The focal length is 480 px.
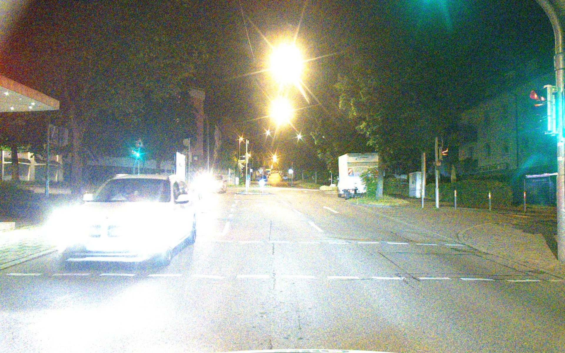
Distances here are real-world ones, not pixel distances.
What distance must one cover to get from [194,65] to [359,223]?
9245mm

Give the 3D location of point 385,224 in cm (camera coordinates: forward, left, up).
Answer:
(1633, -337, -165)

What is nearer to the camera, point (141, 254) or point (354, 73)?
point (141, 254)

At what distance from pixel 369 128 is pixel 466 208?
7095 mm

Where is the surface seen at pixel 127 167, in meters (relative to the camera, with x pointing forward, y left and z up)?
(58.41, 19.62, 0.73)

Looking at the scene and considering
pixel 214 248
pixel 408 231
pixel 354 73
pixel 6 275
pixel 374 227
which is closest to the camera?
pixel 6 275

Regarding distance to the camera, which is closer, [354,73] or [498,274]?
[498,274]

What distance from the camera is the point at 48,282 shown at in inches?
268

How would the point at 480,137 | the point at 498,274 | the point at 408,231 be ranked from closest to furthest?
1. the point at 498,274
2. the point at 408,231
3. the point at 480,137

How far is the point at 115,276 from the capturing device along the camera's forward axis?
7282mm

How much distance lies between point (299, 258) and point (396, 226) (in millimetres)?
7152

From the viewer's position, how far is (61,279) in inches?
277

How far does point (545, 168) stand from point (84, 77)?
2934cm

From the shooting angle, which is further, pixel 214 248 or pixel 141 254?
pixel 214 248

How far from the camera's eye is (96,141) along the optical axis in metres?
42.7

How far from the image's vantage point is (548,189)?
108 ft

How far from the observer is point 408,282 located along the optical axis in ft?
23.1

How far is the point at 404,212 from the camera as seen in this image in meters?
21.4

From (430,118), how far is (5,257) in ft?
78.6

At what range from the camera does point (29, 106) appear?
1136 cm

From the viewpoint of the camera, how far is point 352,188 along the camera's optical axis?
1253 inches

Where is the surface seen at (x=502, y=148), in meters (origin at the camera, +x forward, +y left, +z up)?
(39.34, -17.81, 1.98)

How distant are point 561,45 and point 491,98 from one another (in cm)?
3389
